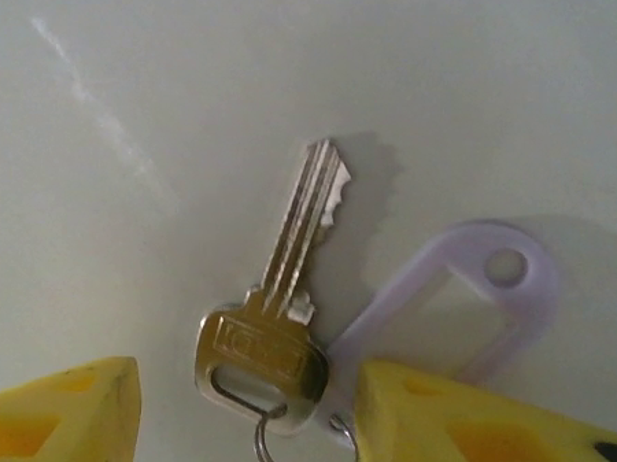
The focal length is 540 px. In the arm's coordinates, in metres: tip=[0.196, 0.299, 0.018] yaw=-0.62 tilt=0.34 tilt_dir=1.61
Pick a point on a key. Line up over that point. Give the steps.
Key: pixel (259, 340)
Where the gripper would land: (252, 370)
Gap right in the image ~ 0.001 m
Gap up in the image ~ 0.006 m
Image right, in the arm's axes = (cos(yaw), sin(yaw)) = (cos(-0.62), sin(-0.62)) = (0.814, -0.581)
Image up, in the arm's axes = (-sin(yaw), cos(yaw)) = (0.581, 0.814)
Move = gap right * image right + gap up * image up = 0.001 * (0.814, -0.581) + 0.006 * (0.581, 0.814) = (0.004, 0.004) m
Goal = tip + move = (0.196, 0.299) + (0.004, 0.004) = (0.200, 0.303) m
Length of the move = sqrt(0.004**2 + 0.004**2) = 0.006 m
Lined up before the move (within 0.02 m)? 0.006 < 0.02, so yes
